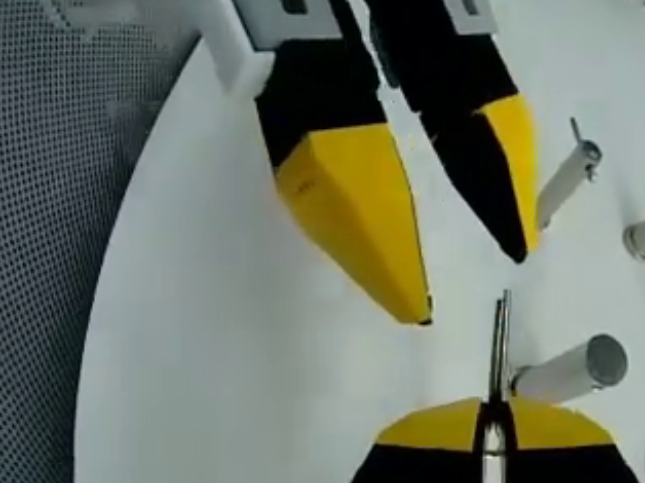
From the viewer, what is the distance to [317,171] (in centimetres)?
8.7

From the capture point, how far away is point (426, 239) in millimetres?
214

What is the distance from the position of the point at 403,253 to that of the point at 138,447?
5.92 inches

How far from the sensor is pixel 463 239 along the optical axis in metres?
0.215

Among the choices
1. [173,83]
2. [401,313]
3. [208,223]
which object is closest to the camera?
[401,313]

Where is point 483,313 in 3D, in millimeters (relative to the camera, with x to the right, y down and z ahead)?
(76, 35, 197)

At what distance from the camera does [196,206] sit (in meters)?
0.216

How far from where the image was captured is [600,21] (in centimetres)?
34.6

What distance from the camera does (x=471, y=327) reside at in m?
0.193

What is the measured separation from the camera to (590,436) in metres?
0.074

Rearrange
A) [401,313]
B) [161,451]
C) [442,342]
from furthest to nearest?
1. [442,342]
2. [161,451]
3. [401,313]

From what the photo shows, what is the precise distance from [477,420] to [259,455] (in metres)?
0.105

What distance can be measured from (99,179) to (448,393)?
0.224 metres

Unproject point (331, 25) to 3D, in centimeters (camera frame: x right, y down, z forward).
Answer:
(-0.1, -4.9, 9.2)

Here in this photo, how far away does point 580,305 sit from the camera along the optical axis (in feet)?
0.654

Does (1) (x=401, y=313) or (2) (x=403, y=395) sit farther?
(2) (x=403, y=395)

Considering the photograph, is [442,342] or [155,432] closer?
[155,432]

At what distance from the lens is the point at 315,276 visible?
20.2 cm

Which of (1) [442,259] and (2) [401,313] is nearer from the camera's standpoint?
(2) [401,313]

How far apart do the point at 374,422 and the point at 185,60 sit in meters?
0.254

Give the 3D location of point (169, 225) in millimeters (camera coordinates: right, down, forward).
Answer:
(-78, -7, 210)

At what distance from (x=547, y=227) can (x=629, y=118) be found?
0.158 m

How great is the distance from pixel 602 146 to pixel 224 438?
296mm
